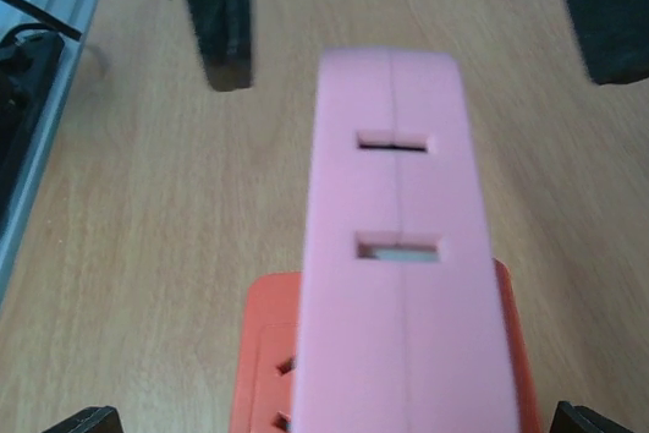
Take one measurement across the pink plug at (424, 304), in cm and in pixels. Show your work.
Actual span ≈ 1.8 cm
Edges: (301, 304), (500, 304)
Apparent span = 500 - 301 = 199 px
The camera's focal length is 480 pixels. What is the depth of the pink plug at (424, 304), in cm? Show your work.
Distance from the camera = focal length * actual span / apparent span = 480 * 1.8 / 199 = 4.3 cm
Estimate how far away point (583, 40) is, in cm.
7.7
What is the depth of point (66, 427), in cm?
8.1
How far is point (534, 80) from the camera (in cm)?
26.1
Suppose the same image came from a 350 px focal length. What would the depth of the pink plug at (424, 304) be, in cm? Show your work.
Distance from the camera = focal length * actual span / apparent span = 350 * 1.8 / 199 = 3.2 cm
